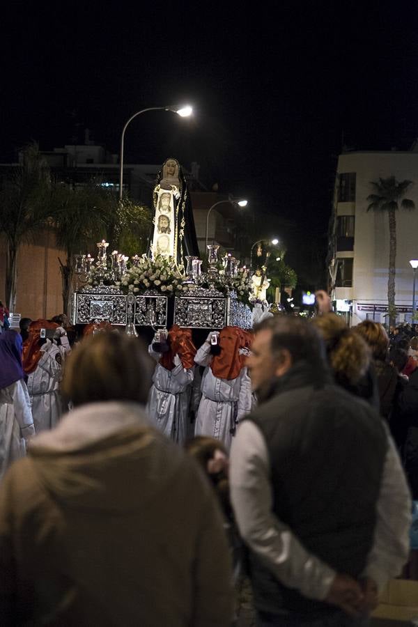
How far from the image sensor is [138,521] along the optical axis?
7.54 feet

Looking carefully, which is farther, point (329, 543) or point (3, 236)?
point (3, 236)

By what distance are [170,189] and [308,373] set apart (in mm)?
12941

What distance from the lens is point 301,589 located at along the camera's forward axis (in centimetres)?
297

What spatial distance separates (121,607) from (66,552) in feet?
0.74

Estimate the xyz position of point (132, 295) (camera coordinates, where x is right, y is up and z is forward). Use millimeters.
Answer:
(-1307, 316, 13695)

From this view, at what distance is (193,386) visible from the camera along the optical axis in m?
12.5

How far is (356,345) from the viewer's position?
13.0ft

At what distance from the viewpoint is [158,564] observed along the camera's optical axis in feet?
7.66

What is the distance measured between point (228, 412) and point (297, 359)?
298 inches

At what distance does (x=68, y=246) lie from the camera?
23.5m

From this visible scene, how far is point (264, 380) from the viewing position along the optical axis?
3.30 m

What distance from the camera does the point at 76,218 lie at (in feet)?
74.6

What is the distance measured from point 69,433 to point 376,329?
3.57 meters

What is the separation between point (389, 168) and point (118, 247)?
42560 mm

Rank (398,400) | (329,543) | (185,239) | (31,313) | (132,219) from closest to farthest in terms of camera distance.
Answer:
(329,543) < (398,400) < (185,239) < (132,219) < (31,313)

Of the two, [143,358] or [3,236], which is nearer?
[143,358]

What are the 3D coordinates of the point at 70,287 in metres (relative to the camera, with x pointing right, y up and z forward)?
(-4.40, 0.83, 25.45)

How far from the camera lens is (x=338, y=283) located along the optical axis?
65.1 m

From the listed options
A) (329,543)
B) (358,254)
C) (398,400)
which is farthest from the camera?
(358,254)

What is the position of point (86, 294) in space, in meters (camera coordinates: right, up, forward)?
(-2.16, 0.34, 14.02)

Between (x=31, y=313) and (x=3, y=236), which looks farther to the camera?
(x=31, y=313)

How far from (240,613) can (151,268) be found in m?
8.92
